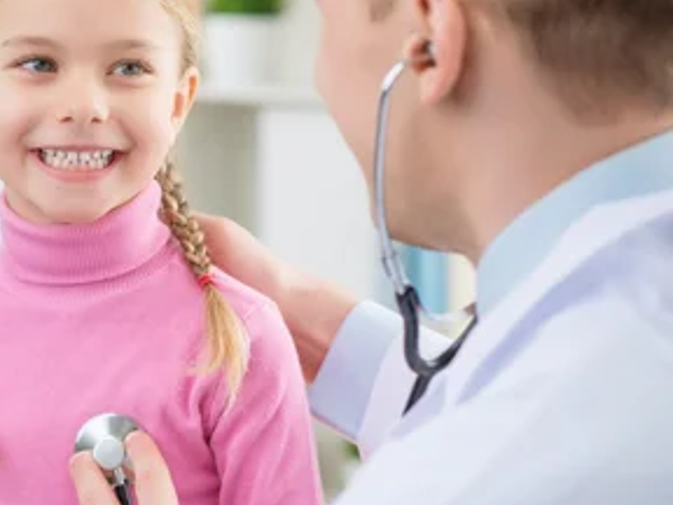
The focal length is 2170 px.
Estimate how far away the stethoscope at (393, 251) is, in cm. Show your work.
Edge pixels: (393, 67), (442, 371)
True span ≈ 16.1 cm
Span in the image = √((442 - 393)² + (371 - 67)²) = 308 px
Depth = focal length × true span / span in the image = 2170 × 16.1 / 308 = 113.4 cm
